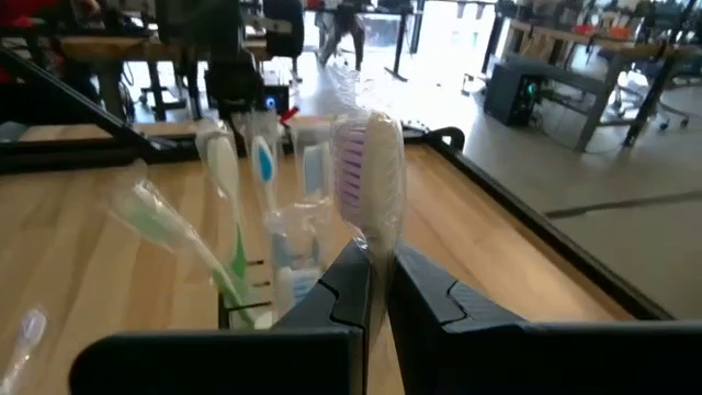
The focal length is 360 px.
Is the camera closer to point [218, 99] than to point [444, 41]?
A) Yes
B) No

A)

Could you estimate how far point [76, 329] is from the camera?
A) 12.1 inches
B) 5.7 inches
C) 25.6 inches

A)

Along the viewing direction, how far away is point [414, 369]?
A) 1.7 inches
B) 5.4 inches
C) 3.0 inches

C)

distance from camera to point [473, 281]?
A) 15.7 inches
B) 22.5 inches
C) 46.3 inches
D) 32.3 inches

A)

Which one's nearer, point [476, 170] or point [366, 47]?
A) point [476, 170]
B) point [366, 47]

A)

